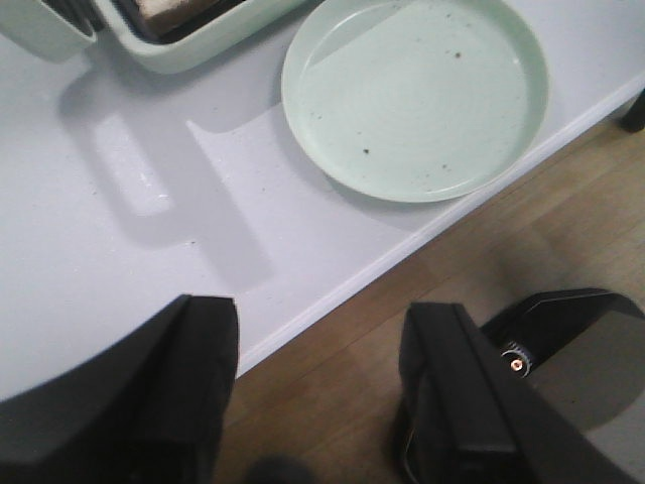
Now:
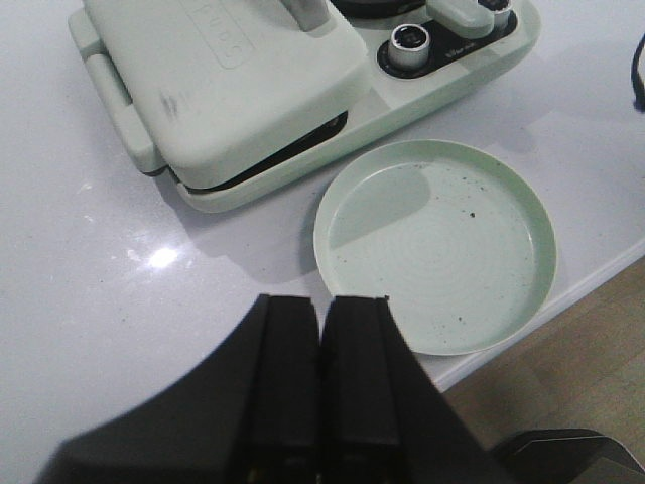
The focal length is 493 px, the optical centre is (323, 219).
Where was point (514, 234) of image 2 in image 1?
[505, 71]
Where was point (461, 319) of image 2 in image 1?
[445, 166]
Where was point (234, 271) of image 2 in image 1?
[203, 138]
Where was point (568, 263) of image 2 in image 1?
[565, 98]
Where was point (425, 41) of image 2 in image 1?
out of view
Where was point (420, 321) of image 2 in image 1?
[401, 172]
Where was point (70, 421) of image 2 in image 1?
[54, 295]
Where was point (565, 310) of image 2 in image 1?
[559, 149]
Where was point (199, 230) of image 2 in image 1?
[162, 98]
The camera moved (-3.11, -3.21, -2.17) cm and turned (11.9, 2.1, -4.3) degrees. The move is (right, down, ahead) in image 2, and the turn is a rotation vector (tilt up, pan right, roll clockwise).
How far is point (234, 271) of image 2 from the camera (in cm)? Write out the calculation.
In image 1: (203, 138)
Lens distortion: small
Without the rotation = (203, 138) rotated by (-11.9, -2.1, 4.3) degrees = (188, 231)
Shift in x = 188 - 234 = -46 px
Pixels from centre = 188 - 323 = -135 px
Depth = (focal length * move right - pixels from centre * move ahead) / shift = (493 * (-3.11) - (-135) * (-2.17)) / (-46) = (-1533.23 - 292.95) / (-46) = -1826.18 / (-46) = 39.7 cm
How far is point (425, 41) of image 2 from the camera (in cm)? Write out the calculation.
In image 1: out of view, so can't triangulate
Estimated depth ~ 39.6 cm
